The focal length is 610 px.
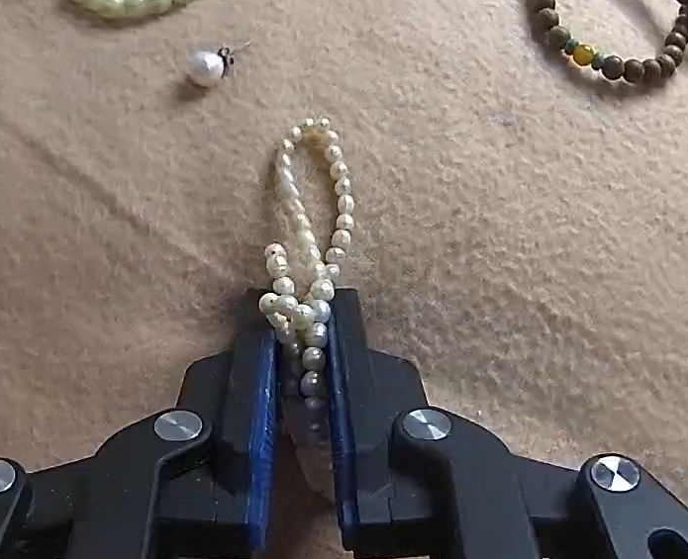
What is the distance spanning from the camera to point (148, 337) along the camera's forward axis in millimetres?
123

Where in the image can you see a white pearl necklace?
(314, 186)

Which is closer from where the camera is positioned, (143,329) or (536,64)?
(143,329)

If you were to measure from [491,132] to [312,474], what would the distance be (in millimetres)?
89

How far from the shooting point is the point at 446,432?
0.270ft

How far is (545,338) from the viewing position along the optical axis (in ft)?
0.41

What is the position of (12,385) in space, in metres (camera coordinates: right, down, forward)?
(-0.070, 0.026, 0.117)

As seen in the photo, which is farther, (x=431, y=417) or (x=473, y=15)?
(x=473, y=15)

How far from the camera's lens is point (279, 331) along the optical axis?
11.2 cm

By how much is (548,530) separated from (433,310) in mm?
61

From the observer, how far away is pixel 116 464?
7.3 cm

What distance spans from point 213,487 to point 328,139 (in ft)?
0.29

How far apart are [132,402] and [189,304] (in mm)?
24

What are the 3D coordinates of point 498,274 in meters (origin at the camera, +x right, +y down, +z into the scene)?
(0.034, 0.000, 0.130)

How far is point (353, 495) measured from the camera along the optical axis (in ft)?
0.25

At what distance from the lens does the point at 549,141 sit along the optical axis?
5.64 inches

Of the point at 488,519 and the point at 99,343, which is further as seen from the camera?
the point at 99,343

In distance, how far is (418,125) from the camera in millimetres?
143
